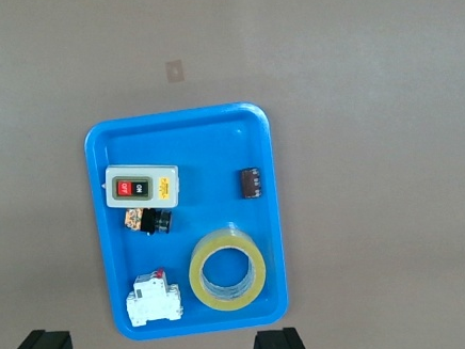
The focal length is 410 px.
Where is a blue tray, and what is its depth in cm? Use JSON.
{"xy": [213, 142], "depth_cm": 61.3}
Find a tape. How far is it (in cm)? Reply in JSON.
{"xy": [230, 298], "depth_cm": 60.7}
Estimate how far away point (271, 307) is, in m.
0.63
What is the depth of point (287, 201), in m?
0.63
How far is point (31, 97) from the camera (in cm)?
60.6
